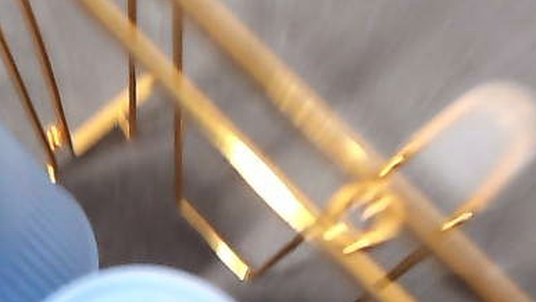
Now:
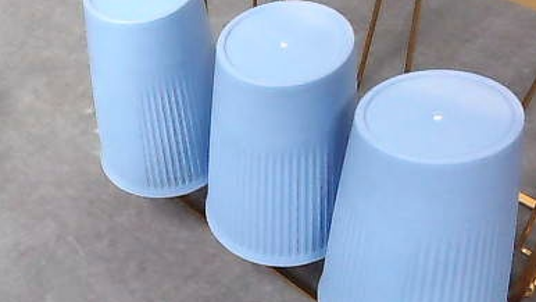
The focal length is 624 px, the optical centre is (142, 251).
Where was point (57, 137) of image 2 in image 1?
out of view
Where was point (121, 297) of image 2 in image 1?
out of view
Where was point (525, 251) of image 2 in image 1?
out of view
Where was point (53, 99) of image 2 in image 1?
out of view
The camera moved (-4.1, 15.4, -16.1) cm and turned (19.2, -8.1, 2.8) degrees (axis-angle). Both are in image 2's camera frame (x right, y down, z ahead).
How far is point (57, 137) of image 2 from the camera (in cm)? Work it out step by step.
Same point in image 1: out of view, so can't triangulate
Depth by eye ≈ 46.5 cm
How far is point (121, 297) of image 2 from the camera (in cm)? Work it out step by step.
Same point in image 1: out of view, so can't triangulate
Depth by eye ≈ 37.8 cm
